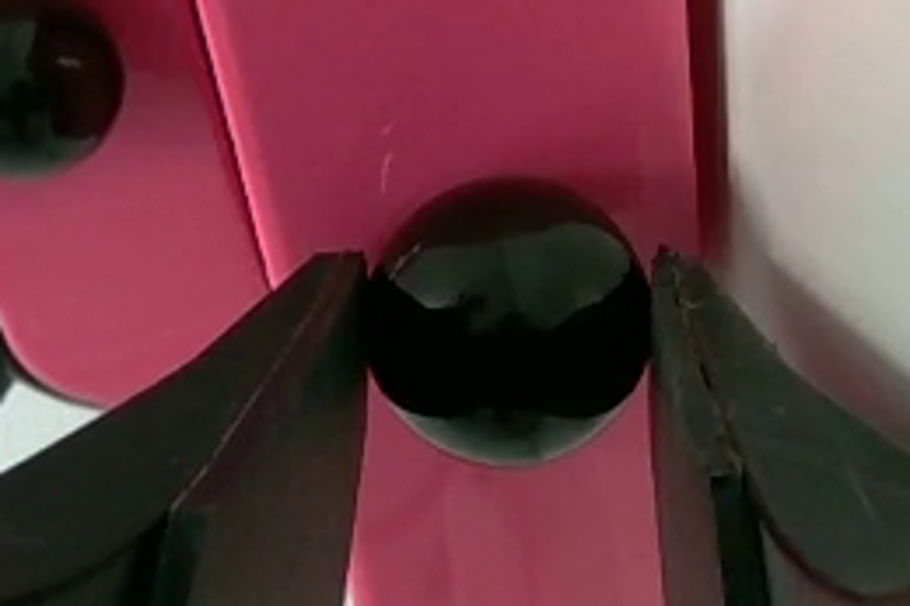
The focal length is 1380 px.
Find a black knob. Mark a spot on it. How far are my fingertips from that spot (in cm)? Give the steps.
Where the fingertips would meet: at (500, 284), depth: about 14.9 cm
Black knob: at (505, 306), depth: about 13.7 cm
Forward = object depth - fingertip depth = 13.7 - 14.9 = -1.2 cm
Right of the fingertips: about 0.1 cm
Down from the fingertips: about 0.1 cm
Total distance = sqrt(forward^2 + right^2 + down^2) = sqrt((-1.2)^2 + 0.1^2 + 0.1^2) = 1.2 cm
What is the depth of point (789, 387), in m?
0.102
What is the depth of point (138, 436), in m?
0.093
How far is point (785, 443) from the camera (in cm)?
9.1
